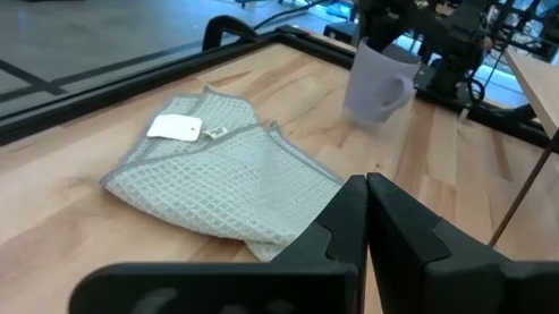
**If the image were rotated by four quarter turns, would the mug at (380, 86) sit on the left or right?**
Right.

**Which way should the camera pan to push the mug further from the centre of the view, right or left?**
Left.

